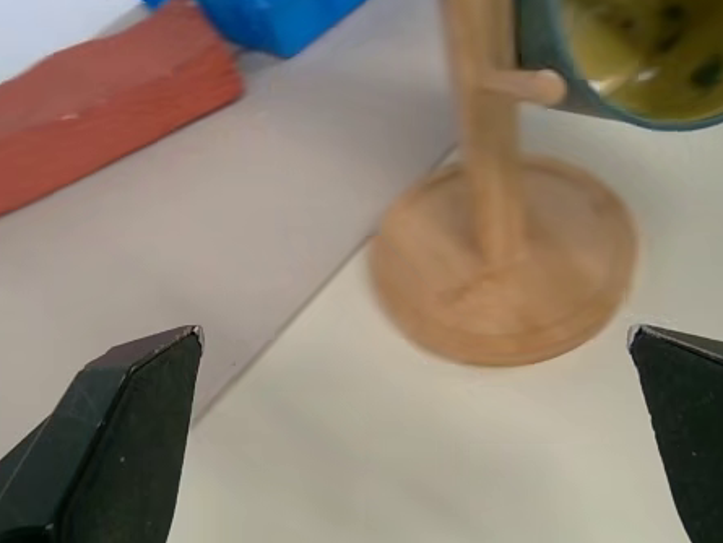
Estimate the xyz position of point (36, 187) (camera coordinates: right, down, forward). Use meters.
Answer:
(-0.232, -0.059, 0.461)

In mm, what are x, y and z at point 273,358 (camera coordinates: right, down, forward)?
(-45, 45, 326)

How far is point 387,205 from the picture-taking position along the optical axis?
0.373 metres

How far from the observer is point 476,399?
282mm

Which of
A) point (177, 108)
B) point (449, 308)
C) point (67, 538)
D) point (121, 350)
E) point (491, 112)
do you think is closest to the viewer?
point (67, 538)

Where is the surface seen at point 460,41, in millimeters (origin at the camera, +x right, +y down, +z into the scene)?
(33, -75, 216)

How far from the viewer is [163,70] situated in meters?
0.464

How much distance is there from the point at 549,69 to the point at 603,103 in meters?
0.024

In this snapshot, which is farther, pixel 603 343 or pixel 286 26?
pixel 286 26

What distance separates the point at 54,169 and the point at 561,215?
34.8 cm

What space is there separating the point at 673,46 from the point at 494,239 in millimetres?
109

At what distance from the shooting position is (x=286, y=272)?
0.362 metres

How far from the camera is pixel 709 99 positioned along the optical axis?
19.0 cm

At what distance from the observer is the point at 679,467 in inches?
3.51

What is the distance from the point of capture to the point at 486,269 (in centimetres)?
31.1

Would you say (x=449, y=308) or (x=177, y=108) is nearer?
(x=449, y=308)

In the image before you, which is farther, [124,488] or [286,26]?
[286,26]

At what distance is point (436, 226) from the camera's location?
0.339m

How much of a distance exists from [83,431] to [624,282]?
0.273 meters

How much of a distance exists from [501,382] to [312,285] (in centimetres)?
11.9

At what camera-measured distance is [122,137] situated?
1.528 ft

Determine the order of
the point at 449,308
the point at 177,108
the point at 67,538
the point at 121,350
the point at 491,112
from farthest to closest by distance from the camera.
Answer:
the point at 177,108 > the point at 449,308 > the point at 491,112 > the point at 121,350 > the point at 67,538

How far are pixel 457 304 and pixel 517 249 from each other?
0.038 meters
